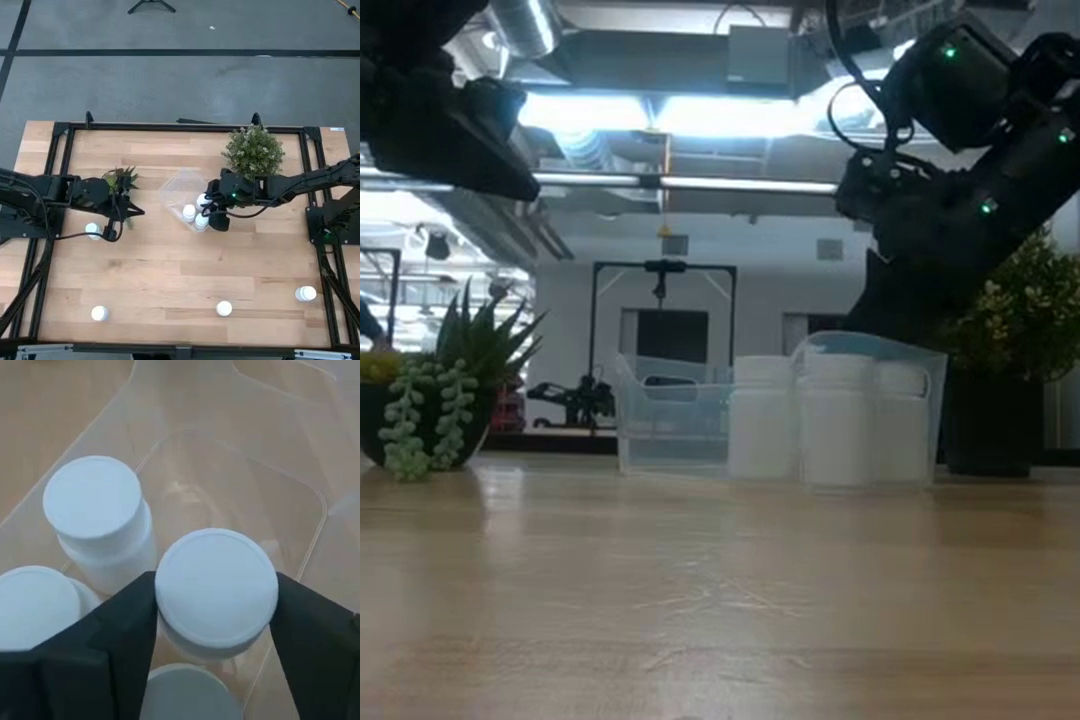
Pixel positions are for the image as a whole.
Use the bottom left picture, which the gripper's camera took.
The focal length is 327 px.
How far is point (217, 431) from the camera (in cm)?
22.9
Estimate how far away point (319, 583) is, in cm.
18.4
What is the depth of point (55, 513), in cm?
11.7
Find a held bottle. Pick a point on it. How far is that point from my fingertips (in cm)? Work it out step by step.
Where the fingertips would meet: at (214, 595), depth ≈ 10.9 cm
Held bottle: at (215, 593), depth ≈ 9.4 cm
Forward = object depth - fingertip depth = 9.4 - 10.9 = -1.5 cm
Right of the fingertips ≈ -0.1 cm
Down from the fingertips ≈ -0.3 cm
Distance = sqrt(forward^2 + right^2 + down^2) = sqrt((-1.5)^2 + (-0.1)^2 + (-0.3)^2) = 1.5 cm
